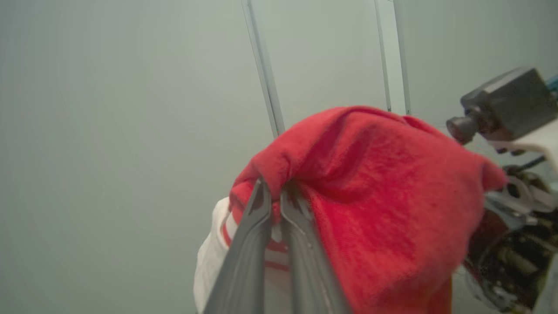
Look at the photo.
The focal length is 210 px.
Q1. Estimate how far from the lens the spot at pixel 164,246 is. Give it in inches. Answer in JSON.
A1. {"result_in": 22.7}

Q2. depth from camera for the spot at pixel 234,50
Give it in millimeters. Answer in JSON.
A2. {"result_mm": 673}

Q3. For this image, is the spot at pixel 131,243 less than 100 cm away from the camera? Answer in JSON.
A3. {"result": true}

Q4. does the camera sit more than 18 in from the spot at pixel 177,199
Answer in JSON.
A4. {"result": true}

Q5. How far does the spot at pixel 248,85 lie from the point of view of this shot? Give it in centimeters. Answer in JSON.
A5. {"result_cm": 72.0}

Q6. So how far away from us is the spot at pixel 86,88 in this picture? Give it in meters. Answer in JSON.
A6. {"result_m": 0.444}

